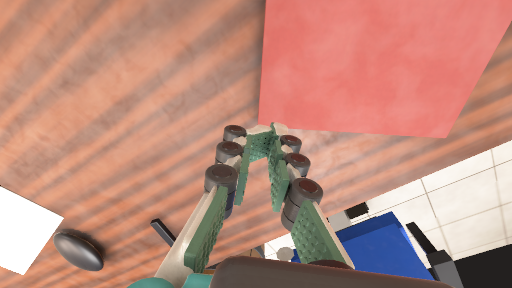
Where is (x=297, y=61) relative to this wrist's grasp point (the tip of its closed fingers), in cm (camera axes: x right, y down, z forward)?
(4.8, -10.3, 10.9)

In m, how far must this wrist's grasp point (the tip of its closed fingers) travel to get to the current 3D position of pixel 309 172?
0.244

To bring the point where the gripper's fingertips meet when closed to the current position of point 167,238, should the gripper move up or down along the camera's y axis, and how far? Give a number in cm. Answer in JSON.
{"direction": "down", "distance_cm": 20.5}

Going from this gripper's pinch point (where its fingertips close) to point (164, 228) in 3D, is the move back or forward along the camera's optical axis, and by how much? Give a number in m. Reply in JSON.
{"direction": "forward", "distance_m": 0.289}

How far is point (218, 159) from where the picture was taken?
0.111m

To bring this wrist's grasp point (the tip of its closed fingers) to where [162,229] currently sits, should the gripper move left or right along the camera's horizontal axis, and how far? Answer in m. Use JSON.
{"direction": "left", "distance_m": 0.201}

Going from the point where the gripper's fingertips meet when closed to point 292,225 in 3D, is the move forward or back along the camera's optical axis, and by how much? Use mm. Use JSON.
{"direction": "back", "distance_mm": 52}

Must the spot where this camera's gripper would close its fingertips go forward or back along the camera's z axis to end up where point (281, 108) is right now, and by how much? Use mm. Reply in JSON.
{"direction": "forward", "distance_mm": 138}

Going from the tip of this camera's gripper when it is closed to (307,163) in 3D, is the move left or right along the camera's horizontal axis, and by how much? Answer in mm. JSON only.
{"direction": "right", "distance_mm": 24}

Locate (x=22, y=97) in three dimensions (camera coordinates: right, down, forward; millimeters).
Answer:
(-357, -71, 315)

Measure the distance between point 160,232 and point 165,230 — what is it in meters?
0.011

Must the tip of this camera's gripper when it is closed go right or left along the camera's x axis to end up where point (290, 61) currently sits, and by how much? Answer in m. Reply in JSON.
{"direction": "right", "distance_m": 0.039}

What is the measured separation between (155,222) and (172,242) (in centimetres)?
6.6

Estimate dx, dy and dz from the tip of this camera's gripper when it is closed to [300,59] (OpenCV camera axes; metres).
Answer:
(0.051, -0.105, 0.108)

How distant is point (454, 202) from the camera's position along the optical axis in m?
1.443

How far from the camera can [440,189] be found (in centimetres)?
139.1

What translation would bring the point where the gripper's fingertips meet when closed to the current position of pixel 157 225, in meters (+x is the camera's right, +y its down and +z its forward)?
(-0.209, 0.169, 0.278)

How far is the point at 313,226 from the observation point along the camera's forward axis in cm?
7.8

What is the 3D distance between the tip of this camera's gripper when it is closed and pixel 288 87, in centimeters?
15.0
